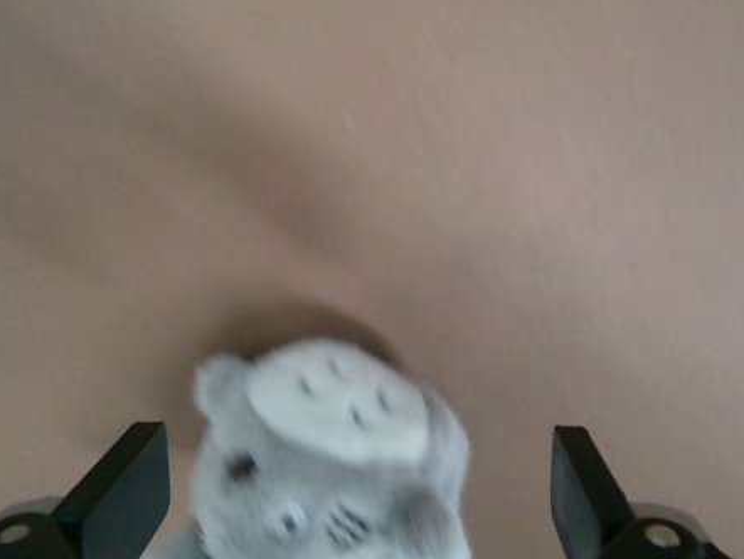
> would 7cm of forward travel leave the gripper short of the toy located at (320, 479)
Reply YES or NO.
NO
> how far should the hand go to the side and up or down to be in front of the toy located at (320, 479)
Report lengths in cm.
1.4cm left, then 1.8cm down
